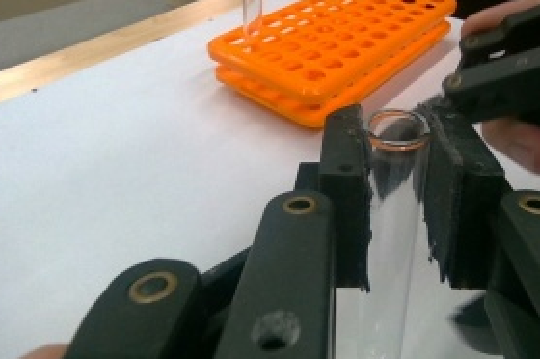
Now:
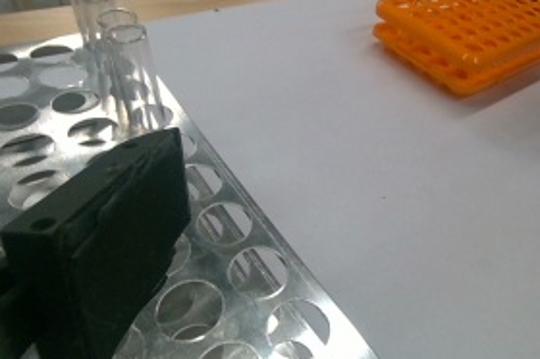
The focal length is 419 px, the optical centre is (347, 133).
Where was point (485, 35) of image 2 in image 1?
[330, 55]
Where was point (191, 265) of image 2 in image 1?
out of view
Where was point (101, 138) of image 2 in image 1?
out of view
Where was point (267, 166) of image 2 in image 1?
[66, 293]
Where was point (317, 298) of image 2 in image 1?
out of view
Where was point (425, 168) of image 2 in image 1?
hidden
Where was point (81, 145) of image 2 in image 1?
out of view
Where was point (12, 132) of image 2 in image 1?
out of view
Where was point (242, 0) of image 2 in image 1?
[80, 65]
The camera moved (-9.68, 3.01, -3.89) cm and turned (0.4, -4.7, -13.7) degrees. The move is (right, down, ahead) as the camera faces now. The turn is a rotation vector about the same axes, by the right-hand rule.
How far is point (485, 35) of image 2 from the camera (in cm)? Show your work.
Match in image 1: (330, 55)
Lens distortion: small
Corrected for the turn = (330, 55) rotated by (-0.4, 4.7, 13.7) degrees = (383, 60)
Parallax in x = 383 - 485 = -102 px
Pixels from centre = 383 - 347 = 36 px
Depth = (focal length · move right - pixels from centre · move ahead) / parallax = (419 · (-9.68) - 36 · (-3.89)) / (-102) = (-4055.92 - (-140.04)) / (-102) = -3915.88 / (-102) = 38.4 cm
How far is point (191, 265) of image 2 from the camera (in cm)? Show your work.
Match in image 1: out of view, so can't triangulate
Depth ≈ 13.7 cm
